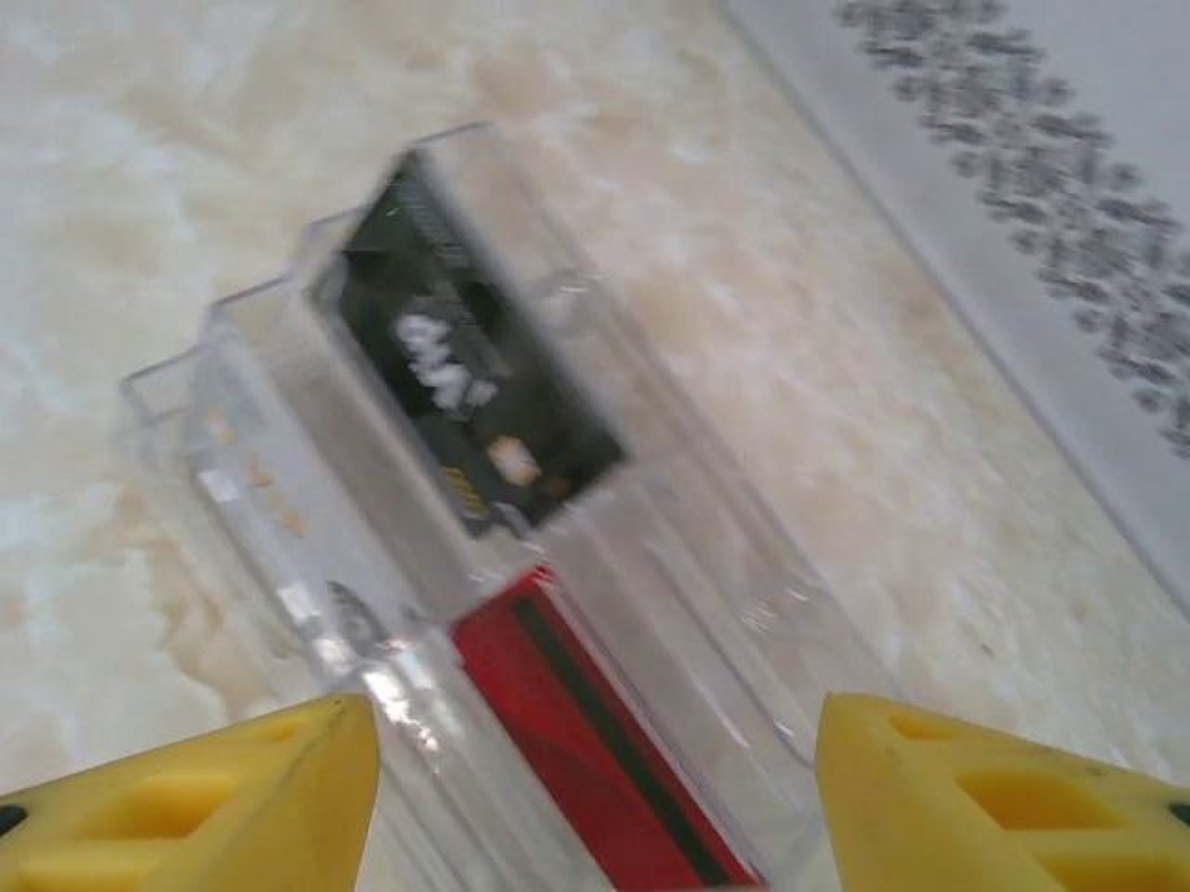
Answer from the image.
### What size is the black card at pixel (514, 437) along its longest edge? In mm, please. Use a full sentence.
In the real world, the longest dimension of the black card at pixel (514, 437) is about 84mm.

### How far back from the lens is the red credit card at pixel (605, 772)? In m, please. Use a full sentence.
From the lens, the red credit card at pixel (605, 772) is about 0.175m away.

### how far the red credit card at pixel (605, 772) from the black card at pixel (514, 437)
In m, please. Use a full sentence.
The segment joining the red credit card at pixel (605, 772) and the black card at pixel (514, 437) has a length of 0.083m.

